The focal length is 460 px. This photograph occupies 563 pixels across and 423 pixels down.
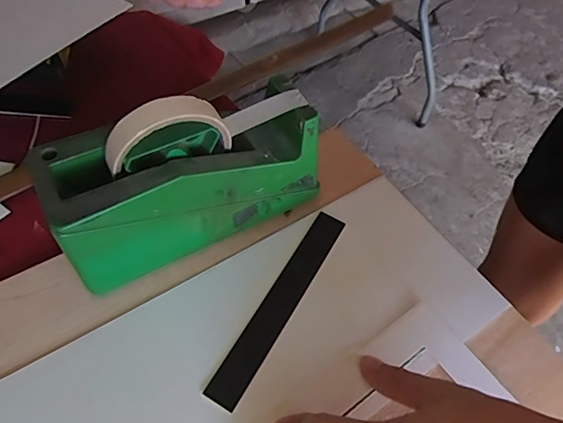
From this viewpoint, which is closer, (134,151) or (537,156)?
(134,151)

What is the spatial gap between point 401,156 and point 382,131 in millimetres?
125

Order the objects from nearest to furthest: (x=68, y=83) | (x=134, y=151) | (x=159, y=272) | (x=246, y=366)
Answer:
(x=134, y=151) → (x=246, y=366) → (x=159, y=272) → (x=68, y=83)

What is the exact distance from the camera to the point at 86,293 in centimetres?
34.7

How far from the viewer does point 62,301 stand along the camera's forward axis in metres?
0.34

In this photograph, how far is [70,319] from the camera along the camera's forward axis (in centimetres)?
33.5

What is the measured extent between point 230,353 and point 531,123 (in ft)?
5.37

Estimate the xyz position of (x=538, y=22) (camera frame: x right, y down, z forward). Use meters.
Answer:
(1.155, -0.847, 2.062)

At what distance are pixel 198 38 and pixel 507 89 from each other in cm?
150.4

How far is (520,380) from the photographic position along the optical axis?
1.076 ft

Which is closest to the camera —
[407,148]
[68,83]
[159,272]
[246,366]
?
[246,366]

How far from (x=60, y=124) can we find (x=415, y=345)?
378mm

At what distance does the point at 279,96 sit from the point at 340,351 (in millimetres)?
194

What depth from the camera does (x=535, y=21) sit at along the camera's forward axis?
81.10 inches

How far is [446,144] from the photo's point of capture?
151.4cm

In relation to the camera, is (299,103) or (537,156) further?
(537,156)

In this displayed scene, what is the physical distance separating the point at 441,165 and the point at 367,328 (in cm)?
121.1

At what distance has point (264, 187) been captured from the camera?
0.36 metres

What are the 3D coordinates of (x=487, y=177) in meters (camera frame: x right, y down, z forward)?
(0.649, -0.108, 1.449)

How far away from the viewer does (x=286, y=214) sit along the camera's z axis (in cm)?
39.4

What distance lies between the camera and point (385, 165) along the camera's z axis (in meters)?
1.44

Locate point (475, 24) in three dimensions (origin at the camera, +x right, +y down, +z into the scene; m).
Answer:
(0.829, -0.794, 1.960)

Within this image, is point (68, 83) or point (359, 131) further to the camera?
point (359, 131)
